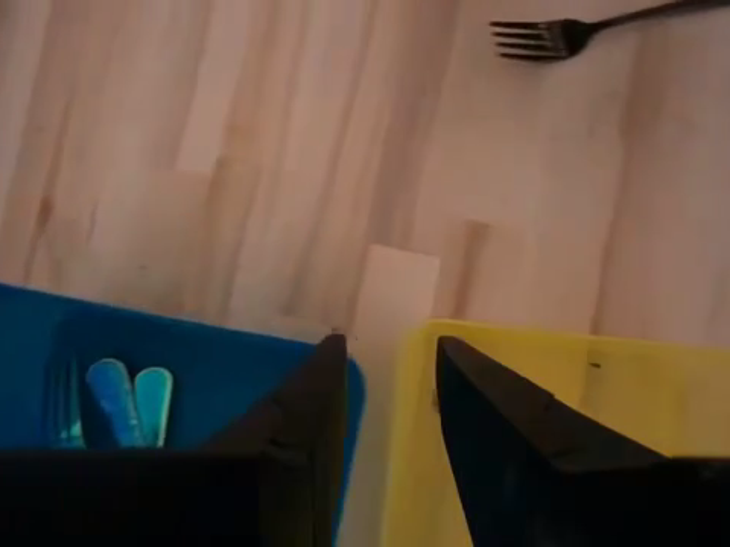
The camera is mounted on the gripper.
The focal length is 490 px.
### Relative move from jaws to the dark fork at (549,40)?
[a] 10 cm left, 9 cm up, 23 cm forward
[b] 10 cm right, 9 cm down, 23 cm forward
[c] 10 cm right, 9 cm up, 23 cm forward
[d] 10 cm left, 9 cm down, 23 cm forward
c

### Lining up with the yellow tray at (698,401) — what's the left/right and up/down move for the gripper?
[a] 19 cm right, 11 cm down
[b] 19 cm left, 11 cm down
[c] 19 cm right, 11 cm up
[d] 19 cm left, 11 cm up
a

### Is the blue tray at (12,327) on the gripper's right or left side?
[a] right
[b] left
b

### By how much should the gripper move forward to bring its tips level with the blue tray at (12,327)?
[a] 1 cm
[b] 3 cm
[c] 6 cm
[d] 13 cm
d

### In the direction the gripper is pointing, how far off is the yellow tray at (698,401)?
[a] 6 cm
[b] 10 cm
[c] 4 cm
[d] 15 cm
d

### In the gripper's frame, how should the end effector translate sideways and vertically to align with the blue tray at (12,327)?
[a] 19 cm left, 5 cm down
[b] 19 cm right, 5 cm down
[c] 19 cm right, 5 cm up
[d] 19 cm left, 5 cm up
a

